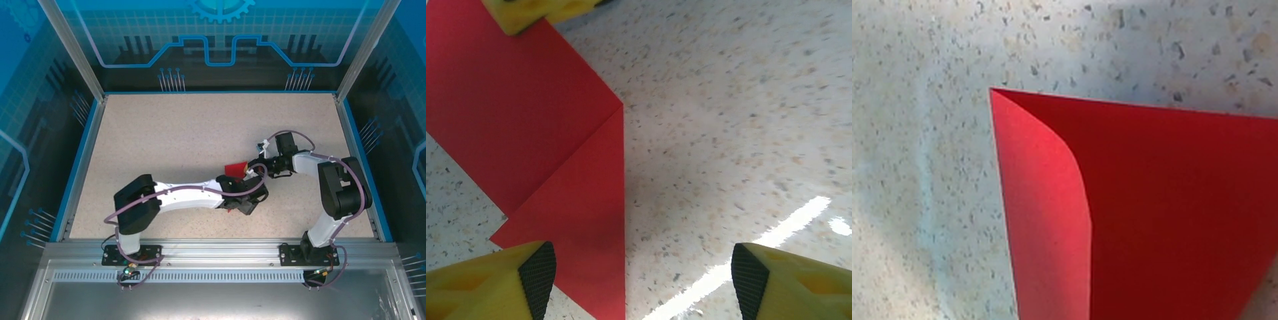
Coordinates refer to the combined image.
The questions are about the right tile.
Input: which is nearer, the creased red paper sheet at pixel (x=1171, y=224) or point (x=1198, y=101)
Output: It looks like the creased red paper sheet at pixel (x=1171, y=224) is nearer.
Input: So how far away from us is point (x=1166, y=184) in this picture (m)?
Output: That's 0.10 metres.
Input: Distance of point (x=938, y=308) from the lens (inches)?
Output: 11 inches or so.
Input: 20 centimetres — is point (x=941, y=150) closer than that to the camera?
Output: No
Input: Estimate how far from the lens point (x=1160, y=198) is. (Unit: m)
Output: Point (x=1160, y=198) sits about 0.10 metres away.
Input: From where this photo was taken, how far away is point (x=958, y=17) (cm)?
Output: Depth: 23 centimetres.
